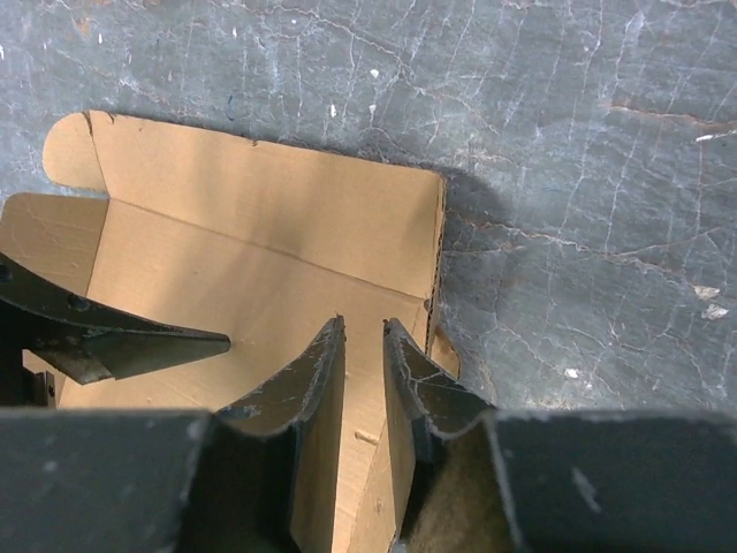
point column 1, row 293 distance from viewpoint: 6.2 in.
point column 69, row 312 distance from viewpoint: 7.2 in.
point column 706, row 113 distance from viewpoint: 5.3 in.
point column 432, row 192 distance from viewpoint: 7.3 in.
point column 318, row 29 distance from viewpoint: 7.9 in.
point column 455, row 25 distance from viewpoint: 6.6 in.
